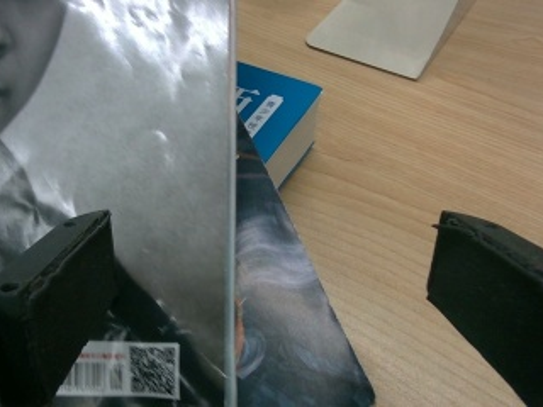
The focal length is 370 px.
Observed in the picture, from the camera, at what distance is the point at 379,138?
0.217m

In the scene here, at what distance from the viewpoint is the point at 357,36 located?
267 mm

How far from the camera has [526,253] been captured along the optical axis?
0.074 metres

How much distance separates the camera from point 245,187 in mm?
137

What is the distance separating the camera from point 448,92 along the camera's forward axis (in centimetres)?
23.4

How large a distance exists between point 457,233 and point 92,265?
0.079 m

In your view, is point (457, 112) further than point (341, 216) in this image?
Yes

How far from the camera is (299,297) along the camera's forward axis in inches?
4.50

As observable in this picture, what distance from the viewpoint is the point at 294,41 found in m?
0.271

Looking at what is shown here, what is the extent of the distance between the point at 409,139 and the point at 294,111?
0.081 m

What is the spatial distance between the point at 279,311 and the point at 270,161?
0.069 m

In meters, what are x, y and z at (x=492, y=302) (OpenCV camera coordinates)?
(0.044, 0.020, 0.078)

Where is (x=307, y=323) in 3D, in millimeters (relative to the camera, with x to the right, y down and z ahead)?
(11, 35, 110)

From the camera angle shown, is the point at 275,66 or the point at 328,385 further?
the point at 275,66

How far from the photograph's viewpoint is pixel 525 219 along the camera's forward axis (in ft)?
0.607

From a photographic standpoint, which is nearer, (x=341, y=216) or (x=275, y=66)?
(x=341, y=216)

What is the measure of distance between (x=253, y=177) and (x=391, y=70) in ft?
0.509

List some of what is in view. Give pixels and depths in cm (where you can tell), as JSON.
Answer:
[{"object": "blue book", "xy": [279, 109], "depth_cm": 17.1}, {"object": "cover", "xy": [134, 128]}]
